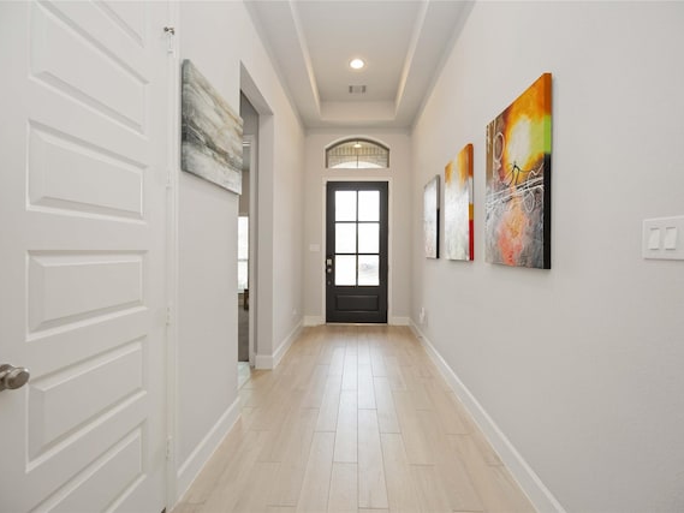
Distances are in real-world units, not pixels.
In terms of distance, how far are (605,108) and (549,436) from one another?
127 centimetres

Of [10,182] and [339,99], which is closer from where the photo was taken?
[10,182]

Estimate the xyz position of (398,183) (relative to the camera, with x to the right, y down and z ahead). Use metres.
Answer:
(0.85, -1.10, 5.58)

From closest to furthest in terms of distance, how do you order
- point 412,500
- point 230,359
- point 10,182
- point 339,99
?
point 10,182, point 412,500, point 230,359, point 339,99

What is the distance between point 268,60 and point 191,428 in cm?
307

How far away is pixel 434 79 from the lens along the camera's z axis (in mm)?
3901

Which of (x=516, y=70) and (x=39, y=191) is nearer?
(x=39, y=191)

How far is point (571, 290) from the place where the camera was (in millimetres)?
1383

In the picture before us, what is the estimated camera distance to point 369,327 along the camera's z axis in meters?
5.42

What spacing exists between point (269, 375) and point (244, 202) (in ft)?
16.7

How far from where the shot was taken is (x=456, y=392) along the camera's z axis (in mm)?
2887

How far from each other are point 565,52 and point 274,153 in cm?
282

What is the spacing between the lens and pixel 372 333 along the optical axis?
5036 mm

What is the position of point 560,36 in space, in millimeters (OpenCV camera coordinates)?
(865, -869, 1457)

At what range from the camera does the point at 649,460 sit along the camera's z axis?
1006 millimetres

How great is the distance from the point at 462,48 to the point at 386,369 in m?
2.81

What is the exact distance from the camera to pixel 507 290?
6.50 ft

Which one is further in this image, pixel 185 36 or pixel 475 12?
pixel 475 12

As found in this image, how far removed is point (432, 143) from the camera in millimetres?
4069

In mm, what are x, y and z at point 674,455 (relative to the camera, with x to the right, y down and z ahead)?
(837, 502, 921)

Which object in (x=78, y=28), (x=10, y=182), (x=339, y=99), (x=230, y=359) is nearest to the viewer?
(x=10, y=182)

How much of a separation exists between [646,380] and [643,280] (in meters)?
0.27

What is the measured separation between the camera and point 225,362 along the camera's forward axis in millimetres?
2324
